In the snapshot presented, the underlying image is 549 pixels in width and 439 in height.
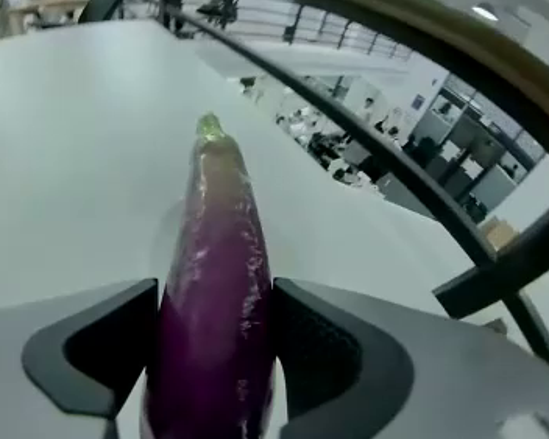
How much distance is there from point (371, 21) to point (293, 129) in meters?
3.309

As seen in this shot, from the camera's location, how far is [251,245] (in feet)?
0.364

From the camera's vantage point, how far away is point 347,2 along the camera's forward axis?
232 mm

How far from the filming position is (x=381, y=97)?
364.2 cm

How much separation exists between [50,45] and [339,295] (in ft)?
2.327

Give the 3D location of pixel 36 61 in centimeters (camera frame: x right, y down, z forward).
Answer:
(-47.2, -30.4, 25.3)

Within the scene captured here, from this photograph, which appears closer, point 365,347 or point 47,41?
point 365,347

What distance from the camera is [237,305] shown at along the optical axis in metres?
0.096

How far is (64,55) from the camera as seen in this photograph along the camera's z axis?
0.959 feet

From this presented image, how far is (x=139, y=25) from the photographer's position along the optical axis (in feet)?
1.600

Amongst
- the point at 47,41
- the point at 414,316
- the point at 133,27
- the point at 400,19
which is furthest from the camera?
the point at 133,27

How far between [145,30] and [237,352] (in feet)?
2.597

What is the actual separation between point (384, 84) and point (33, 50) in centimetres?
448.4

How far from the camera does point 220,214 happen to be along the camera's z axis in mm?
109

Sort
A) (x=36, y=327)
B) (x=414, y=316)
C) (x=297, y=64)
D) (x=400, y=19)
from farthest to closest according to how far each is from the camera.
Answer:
(x=297, y=64)
(x=400, y=19)
(x=414, y=316)
(x=36, y=327)

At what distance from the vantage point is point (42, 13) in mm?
483

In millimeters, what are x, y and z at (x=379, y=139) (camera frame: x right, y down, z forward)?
(169, -119, 354)

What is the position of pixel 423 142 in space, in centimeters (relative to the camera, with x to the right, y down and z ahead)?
(249.4, -114.9, 357.5)

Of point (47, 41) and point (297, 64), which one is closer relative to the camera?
point (47, 41)

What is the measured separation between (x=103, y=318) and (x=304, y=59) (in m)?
3.024

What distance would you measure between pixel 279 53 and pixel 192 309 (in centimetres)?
276.0

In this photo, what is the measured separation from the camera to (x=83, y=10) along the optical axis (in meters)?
0.567
